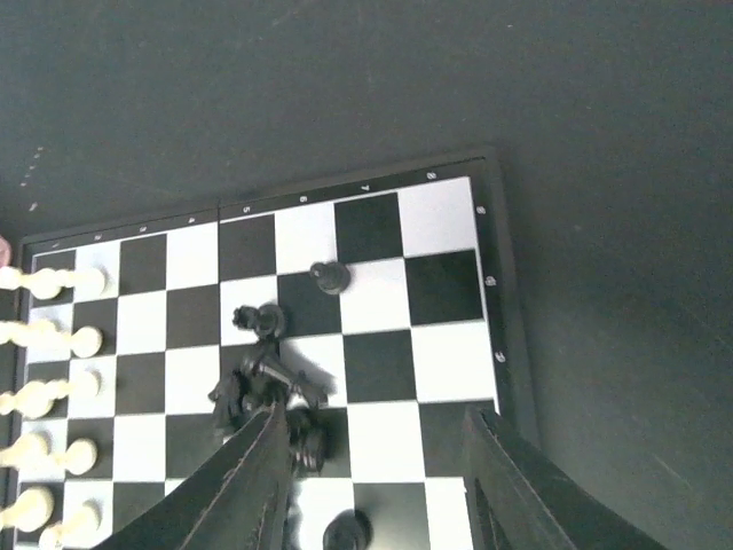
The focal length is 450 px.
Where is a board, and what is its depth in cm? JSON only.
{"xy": [420, 343], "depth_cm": 19.4}
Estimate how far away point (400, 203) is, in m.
0.207
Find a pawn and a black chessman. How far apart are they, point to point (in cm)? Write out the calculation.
Pawn: pixel (31, 510), depth: about 22.5 cm
Black chessman: pixel (332, 275), depth: about 20.6 cm
Gap across the image: about 19.5 cm
Depth gap = 22.5 - 20.6 = 1.9 cm
Straight-line distance = sqrt(gap across the image^2 + depth gap^2) = sqrt(19.5^2 + 1.9^2) = 19.6 cm
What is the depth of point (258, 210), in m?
0.228
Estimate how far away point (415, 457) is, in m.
0.187
